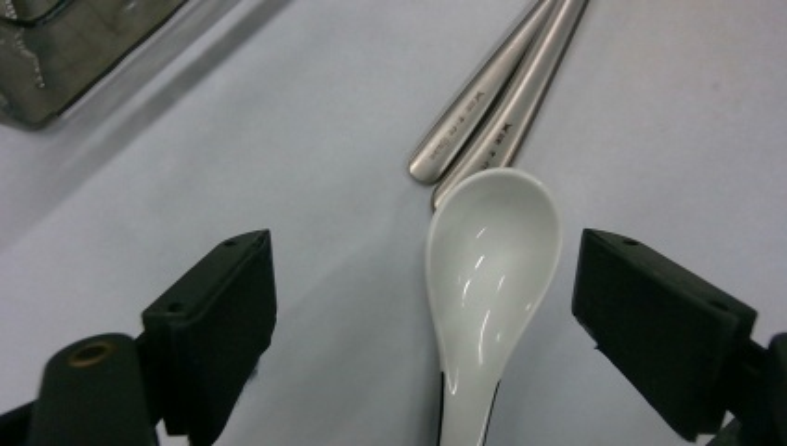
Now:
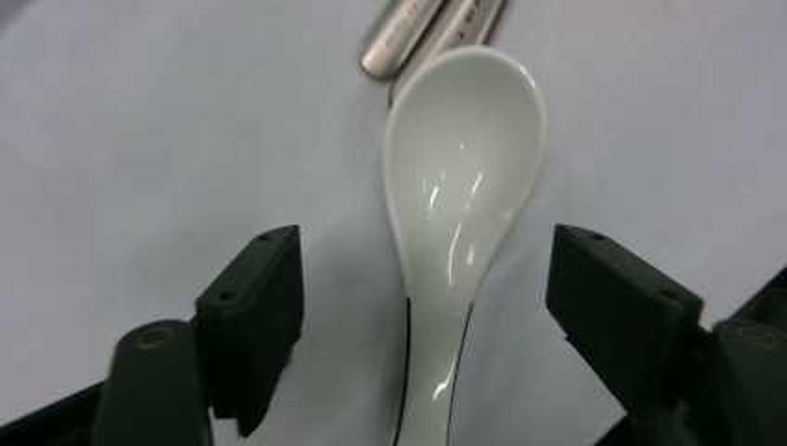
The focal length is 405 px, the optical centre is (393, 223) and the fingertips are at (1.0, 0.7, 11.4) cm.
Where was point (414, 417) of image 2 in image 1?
out of view
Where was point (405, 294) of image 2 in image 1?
[440, 369]
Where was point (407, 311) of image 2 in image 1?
[440, 383]
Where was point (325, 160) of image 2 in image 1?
[375, 248]
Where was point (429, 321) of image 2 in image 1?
[460, 396]
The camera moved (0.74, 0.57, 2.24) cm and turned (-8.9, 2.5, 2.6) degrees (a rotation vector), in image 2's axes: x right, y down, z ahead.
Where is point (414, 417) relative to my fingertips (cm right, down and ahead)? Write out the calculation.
Match in image 1: out of view, so can't triangulate
Estimated depth ~ 12.2 cm
Right of the camera = (x - centre x) * depth / focal length = (414 - 393) * 12.2 / 405 = 0.6 cm
Down from the camera = (y - centre y) * depth / focal length = (417 - 223) * 12.2 / 405 = 5.8 cm
Offset = (right, down, depth) - fingertips = (0.6, 5.8, 12.2) - (1.0, 0.7, 11.4) = (-0.4, 5.1, 0.8) cm
Between the fingers? no
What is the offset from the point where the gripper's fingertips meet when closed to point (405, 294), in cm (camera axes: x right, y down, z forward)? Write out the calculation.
Match in image 1: (440, 369)
Lens distortion: small
Corrected for the turn = (440, 369) rotated by (8.9, -2.5, -2.6) degrees = (425, 299)
Parallax in x = 425 - 405 = 20 px
Pixels from centre = 425 - 393 = 32 px
Depth = (focal length * move right - pixels from centre * move ahead) / parallax = (405 * 0.74 - 32 * 2.24) / 20 = (299.7 - 71.68) / 20 = 228.02 / 20 = 11.4 cm
Right of the camera = (x - centre x) * depth / focal length = (405 - 393) * 11.4 / 405 = 0.3 cm
Down from the camera = (y - centre y) * depth / focal length = (294 - 223) * 11.4 / 405 = 2.0 cm
Offset = (right, down, depth) - fingertips = (0.3, 2.0, 11.4) - (1.0, 0.7, 11.4) = (-0.7, 1.3, 0.0) cm
Between the fingers? maybe
